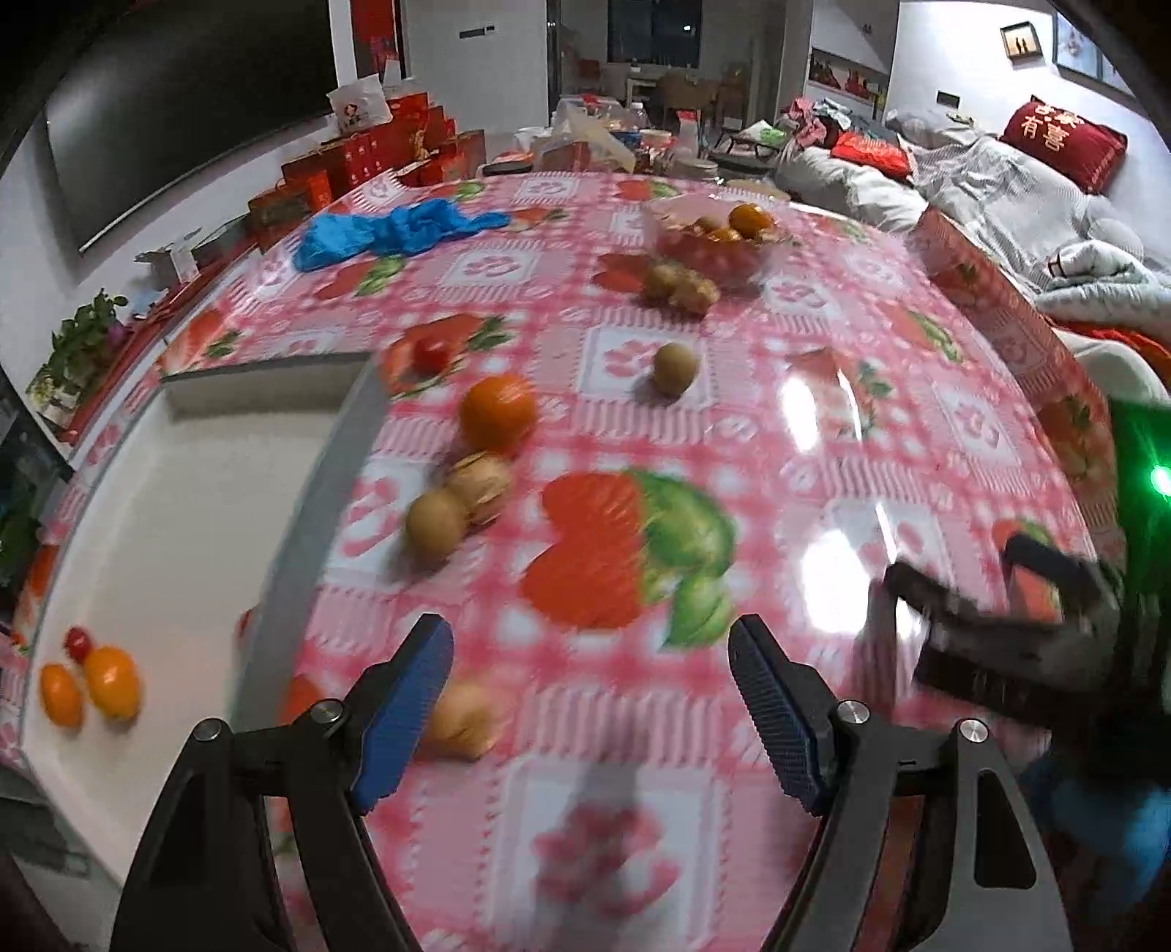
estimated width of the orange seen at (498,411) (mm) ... 34
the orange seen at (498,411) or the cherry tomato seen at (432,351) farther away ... cherry tomato
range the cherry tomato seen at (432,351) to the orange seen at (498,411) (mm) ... 91
